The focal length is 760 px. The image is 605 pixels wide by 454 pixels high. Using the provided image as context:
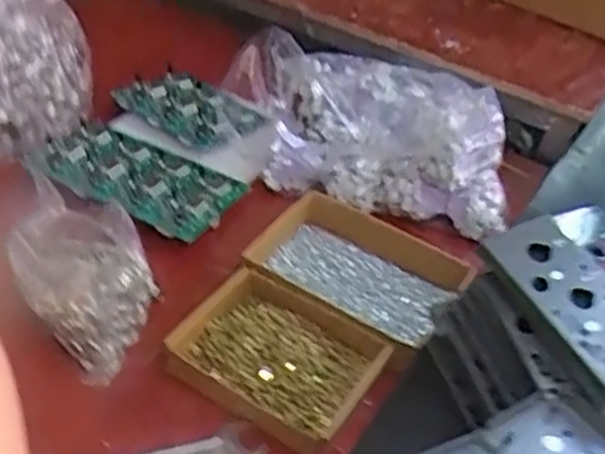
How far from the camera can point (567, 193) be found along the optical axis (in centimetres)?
86.2

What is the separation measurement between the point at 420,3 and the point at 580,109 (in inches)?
13.72

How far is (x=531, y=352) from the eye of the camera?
56.6 centimetres

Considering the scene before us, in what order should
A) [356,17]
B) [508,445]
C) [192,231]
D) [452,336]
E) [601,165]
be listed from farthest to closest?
[356,17], [601,165], [192,231], [452,336], [508,445]

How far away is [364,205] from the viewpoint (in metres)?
0.894

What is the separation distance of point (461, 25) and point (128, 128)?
49.2 cm

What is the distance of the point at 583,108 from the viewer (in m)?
0.916

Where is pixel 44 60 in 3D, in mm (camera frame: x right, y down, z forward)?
(-297, -192, 894)

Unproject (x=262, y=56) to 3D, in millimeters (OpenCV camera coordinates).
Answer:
(-47, -197, 887)

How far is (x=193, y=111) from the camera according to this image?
1002 millimetres

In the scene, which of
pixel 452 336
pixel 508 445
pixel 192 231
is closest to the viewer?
pixel 508 445

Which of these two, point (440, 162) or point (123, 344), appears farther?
point (440, 162)

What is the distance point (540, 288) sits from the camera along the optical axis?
1.881 feet

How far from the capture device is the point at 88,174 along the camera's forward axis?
34.67 inches

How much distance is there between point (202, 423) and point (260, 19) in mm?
665

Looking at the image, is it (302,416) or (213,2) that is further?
(213,2)

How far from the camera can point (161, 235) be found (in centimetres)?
82.7

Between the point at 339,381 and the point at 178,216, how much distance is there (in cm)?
26.6

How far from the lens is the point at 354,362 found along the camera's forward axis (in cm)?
73.6

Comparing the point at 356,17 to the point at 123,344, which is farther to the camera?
the point at 356,17

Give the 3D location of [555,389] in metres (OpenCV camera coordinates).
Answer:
(0.184, 0.119, 0.549)

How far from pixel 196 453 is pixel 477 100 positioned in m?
0.451

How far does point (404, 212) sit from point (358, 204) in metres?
0.055
